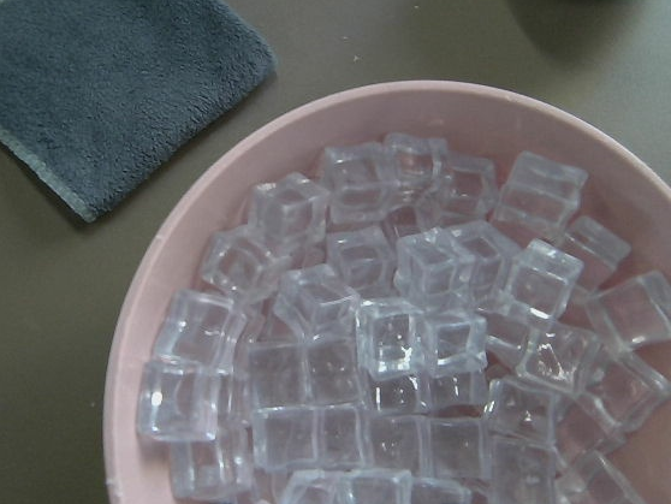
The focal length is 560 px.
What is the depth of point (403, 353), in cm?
20.0
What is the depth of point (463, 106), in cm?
18.8
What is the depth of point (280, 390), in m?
0.200
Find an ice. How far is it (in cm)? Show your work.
Location: (629, 314)
Endpoints: (624, 282), (641, 346)
Apparent size = sqrt((641 - 624)^2 + (346 - 282)^2) = 66 px
Actual size: about 2.3 cm
Depth = focal length * actual size / apparent size = 560 * 2.3 / 66 = 19.5 cm
